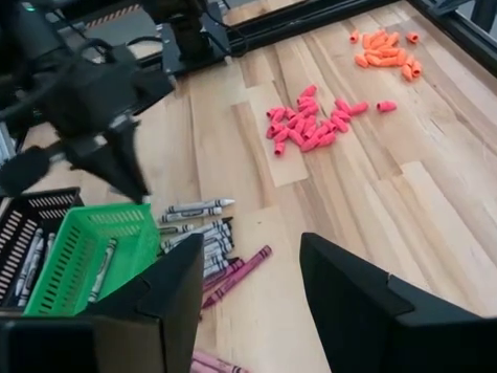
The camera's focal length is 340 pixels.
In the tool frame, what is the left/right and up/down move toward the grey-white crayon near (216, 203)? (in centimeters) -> left 1.9 centimeters, then down 10.8 centimeters
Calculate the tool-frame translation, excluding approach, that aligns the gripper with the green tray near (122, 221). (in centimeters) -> left 12.9 centimeters, then down 12.4 centimeters
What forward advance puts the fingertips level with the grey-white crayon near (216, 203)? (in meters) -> 0.282 meters
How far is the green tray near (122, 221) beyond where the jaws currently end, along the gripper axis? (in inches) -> 10.4 inches
